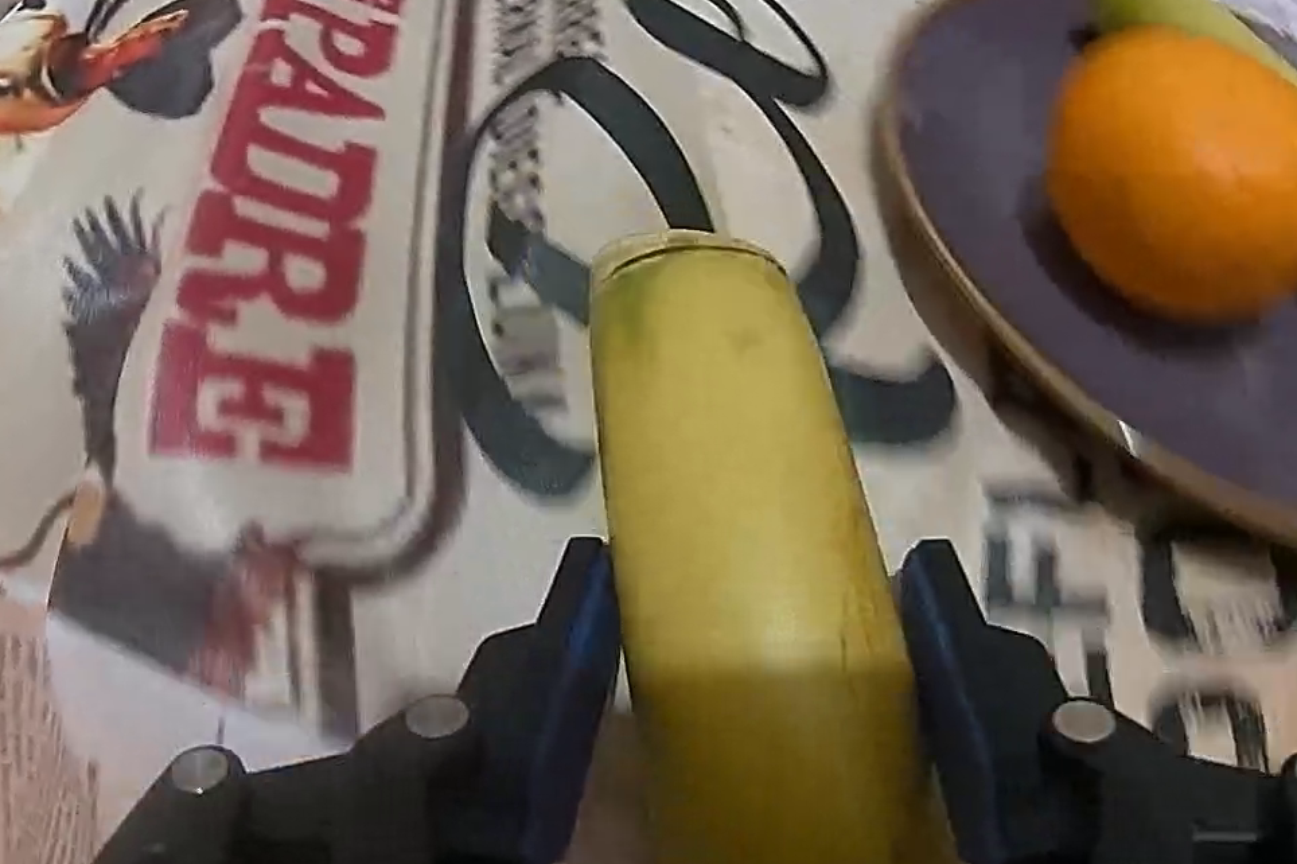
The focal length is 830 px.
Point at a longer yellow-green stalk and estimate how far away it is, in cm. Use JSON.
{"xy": [798, 824], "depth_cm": 8.7}
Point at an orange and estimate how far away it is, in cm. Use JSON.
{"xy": [1194, 174], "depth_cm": 12.9}
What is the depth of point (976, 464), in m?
0.140
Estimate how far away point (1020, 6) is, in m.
0.207
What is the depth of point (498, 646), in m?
0.090
